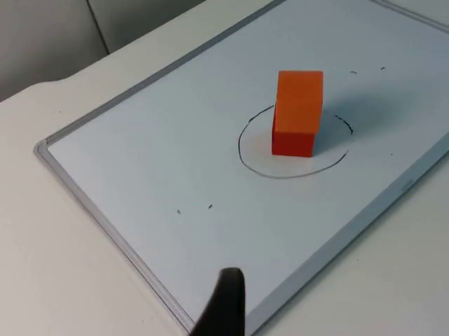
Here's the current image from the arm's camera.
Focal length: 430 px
1. Estimate the camera's range to the orange cube. (in mm)
473 millimeters.
2. What width must the gripper clear to close on the orange cube? (in mm)
51 millimeters.
3. The orange cube length? (in mm)
106 millimeters.
